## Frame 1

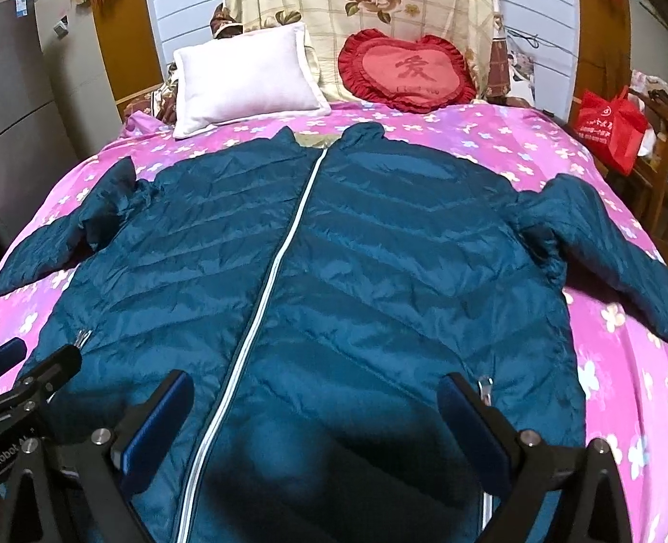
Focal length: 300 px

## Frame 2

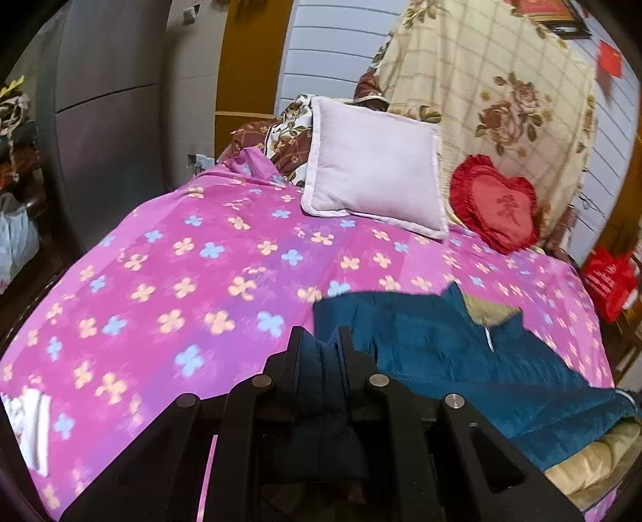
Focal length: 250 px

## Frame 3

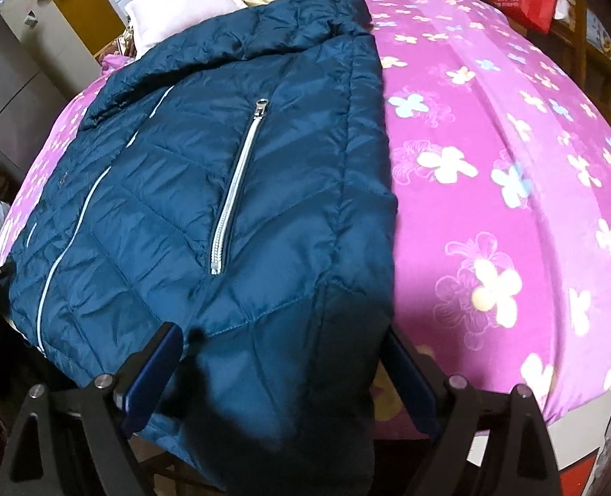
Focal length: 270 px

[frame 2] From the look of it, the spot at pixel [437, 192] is sixty-four centimetres from the camera.
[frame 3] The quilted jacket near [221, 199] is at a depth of sixteen centimetres.
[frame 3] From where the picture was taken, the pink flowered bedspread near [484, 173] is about sixteen centimetres away.
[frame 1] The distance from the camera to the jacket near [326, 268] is twenty-five centimetres.
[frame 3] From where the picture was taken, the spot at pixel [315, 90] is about twenty centimetres away.
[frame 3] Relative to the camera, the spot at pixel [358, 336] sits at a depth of ten centimetres.
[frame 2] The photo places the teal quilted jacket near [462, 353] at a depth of twenty-nine centimetres.
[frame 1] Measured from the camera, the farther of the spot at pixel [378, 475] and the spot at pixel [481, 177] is the spot at pixel [481, 177].
